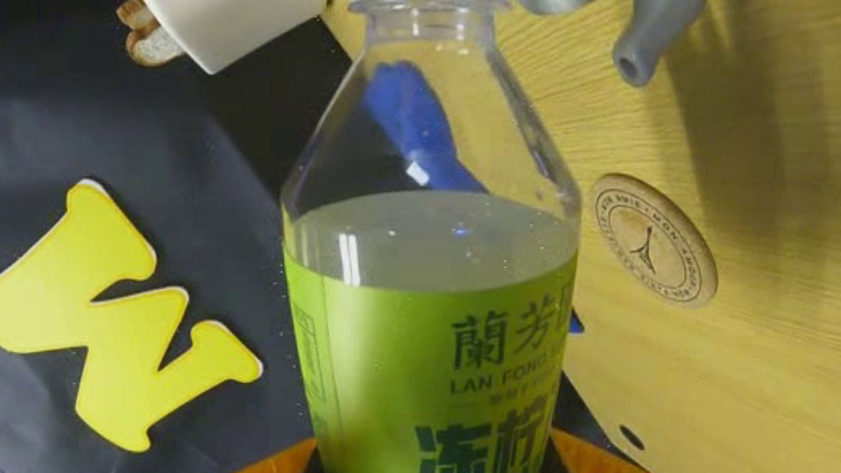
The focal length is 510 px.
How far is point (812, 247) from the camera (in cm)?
15.5
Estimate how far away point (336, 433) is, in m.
0.102
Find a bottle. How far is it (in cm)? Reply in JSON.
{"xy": [428, 197], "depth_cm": 8.3}
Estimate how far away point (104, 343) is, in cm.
52.9
